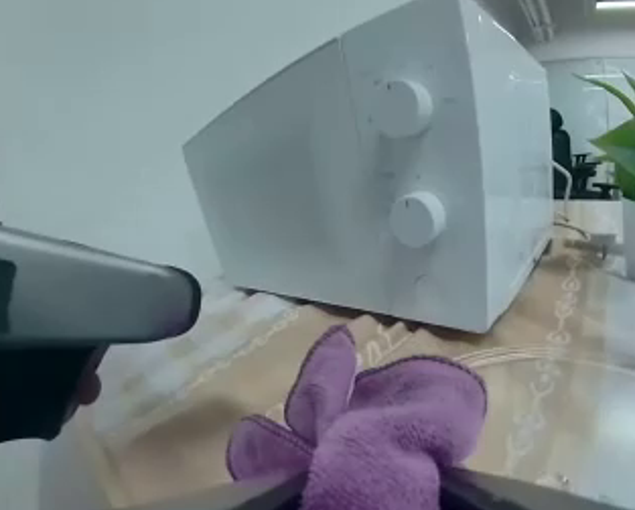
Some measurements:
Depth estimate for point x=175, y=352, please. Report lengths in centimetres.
approx. 37.2 cm
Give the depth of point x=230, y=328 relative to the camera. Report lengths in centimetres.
approx. 39.8 cm
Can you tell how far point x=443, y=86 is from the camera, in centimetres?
approx. 17.7 cm
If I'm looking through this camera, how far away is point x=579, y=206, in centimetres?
approx. 58.5 cm
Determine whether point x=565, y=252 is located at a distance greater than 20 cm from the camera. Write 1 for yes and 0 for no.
1
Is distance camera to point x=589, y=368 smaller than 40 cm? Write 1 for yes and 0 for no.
1
